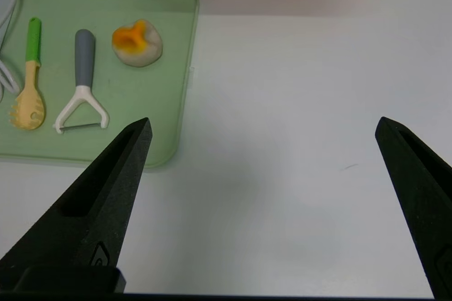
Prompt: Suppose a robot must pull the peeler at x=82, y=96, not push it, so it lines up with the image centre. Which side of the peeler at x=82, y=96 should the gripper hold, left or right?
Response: Right

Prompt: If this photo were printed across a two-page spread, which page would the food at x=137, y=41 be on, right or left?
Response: Left

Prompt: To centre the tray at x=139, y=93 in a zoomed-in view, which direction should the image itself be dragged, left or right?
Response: Right

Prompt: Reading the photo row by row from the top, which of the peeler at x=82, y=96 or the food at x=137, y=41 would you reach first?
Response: The food

